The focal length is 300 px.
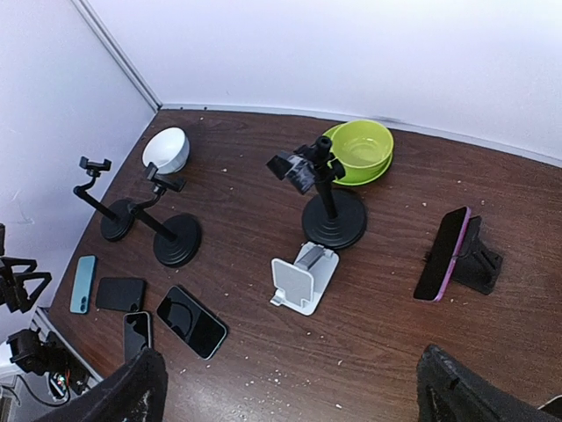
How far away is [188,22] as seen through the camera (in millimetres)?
546

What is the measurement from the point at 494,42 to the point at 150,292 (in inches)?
30.28

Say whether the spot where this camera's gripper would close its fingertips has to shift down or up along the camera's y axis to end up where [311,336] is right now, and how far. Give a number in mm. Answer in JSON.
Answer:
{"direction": "down", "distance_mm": 142}

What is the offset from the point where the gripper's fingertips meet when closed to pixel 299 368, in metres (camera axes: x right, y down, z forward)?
(0.019, 0.190, 0.319)

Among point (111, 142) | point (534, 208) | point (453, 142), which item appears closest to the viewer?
point (534, 208)

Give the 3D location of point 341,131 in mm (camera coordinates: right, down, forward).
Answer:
(104, -144, 539)

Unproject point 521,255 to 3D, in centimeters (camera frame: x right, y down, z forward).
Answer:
(39.7, 7.9, 38.8)

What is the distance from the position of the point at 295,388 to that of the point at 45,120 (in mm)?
811

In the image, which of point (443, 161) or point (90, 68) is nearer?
point (443, 161)

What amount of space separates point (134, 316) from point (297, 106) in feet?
1.905

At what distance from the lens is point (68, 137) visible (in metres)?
0.635

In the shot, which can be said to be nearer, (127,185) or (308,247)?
(308,247)

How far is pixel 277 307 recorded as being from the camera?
468 mm

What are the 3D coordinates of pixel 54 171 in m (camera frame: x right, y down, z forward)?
(-0.611, -0.097, 0.622)

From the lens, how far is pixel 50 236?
63.9 centimetres

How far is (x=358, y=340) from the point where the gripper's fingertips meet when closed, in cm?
36.5

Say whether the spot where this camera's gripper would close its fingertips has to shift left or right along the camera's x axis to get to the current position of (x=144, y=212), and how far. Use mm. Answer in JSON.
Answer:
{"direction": "left", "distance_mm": 244}

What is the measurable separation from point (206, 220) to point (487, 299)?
0.533m

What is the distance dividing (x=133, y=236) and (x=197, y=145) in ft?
0.879

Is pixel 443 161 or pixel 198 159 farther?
pixel 198 159

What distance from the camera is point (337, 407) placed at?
1.207 feet

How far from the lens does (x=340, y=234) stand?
0.481m

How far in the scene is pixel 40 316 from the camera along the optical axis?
0.592m

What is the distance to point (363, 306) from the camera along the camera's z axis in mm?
433

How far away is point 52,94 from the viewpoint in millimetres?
556

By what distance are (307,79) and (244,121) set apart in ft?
0.632

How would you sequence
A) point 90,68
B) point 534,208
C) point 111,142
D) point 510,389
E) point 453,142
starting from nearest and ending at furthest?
point 510,389, point 534,208, point 453,142, point 90,68, point 111,142
